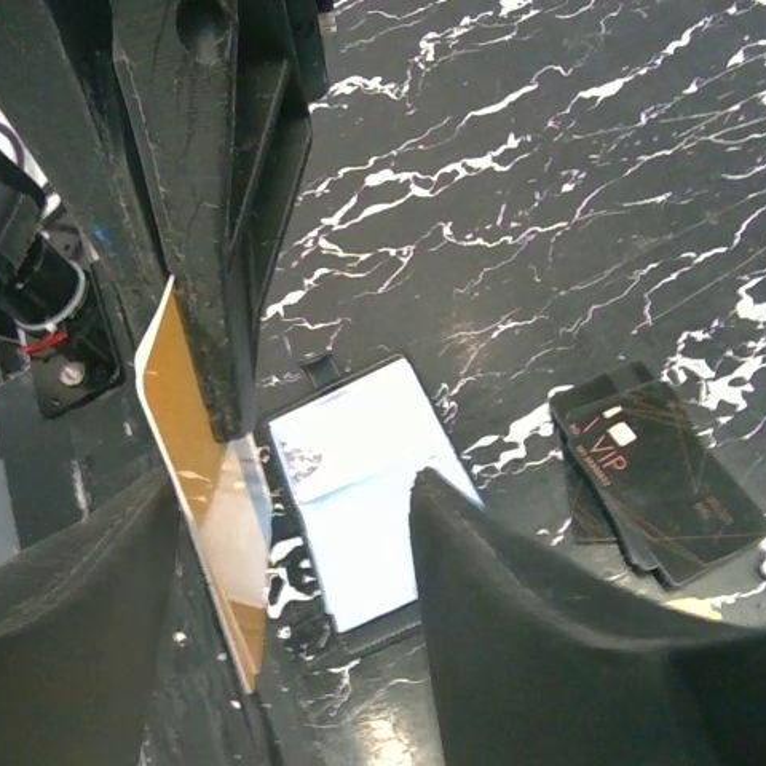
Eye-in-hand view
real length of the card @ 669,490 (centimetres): 9.5
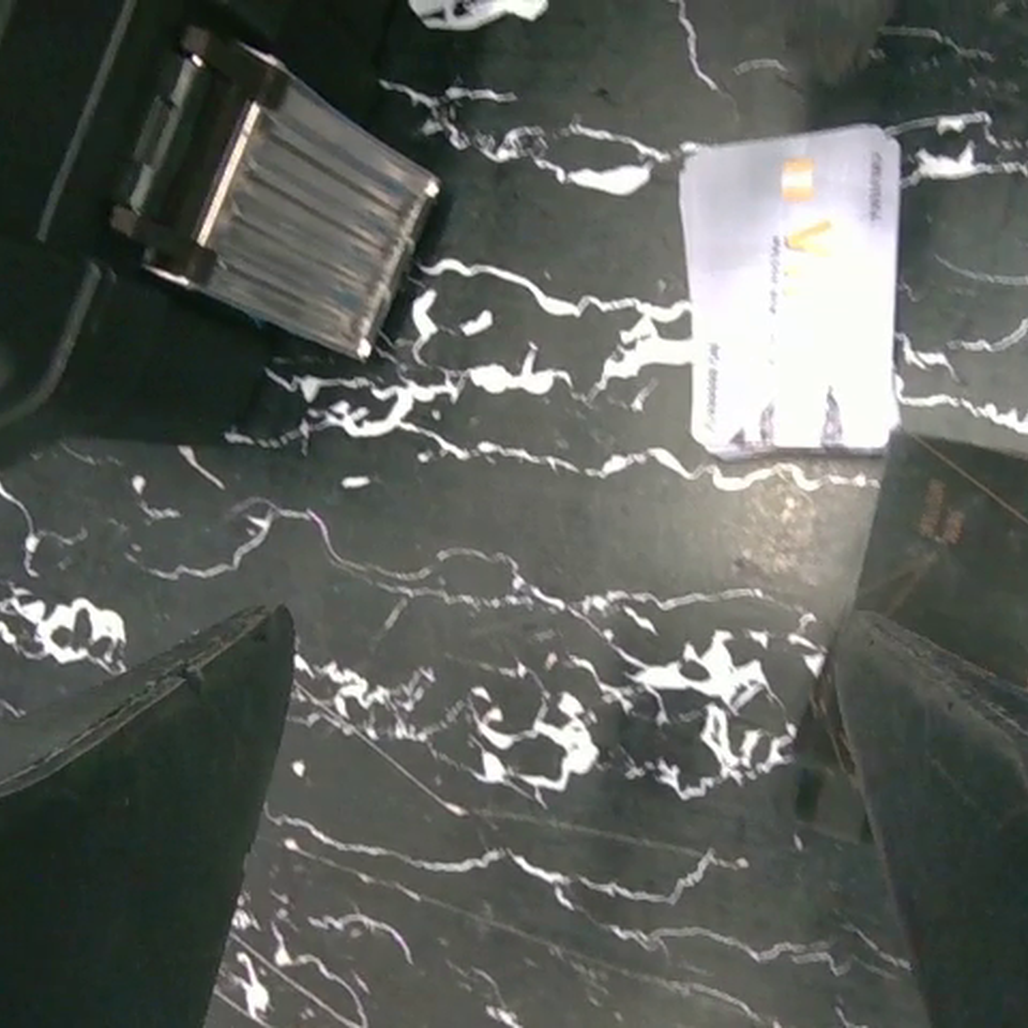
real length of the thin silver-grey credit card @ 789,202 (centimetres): 8.9
